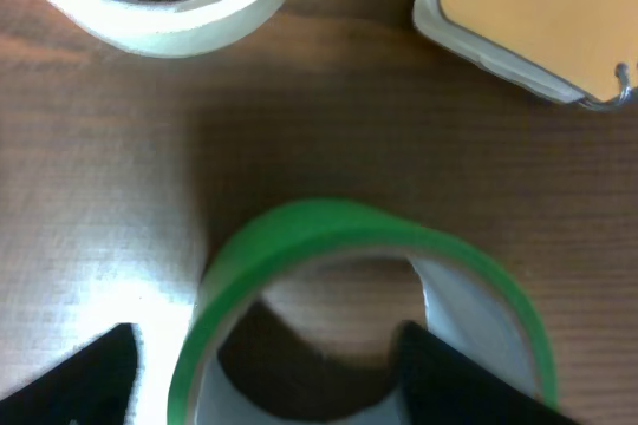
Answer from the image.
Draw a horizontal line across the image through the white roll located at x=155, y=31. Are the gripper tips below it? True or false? true
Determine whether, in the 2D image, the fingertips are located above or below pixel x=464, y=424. above
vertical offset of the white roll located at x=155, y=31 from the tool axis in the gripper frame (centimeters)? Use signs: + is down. -7.3
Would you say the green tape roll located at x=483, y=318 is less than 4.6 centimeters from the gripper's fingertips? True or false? false
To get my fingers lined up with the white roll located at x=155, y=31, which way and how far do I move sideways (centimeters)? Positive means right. -3.2
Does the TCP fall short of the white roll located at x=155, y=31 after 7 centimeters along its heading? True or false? false
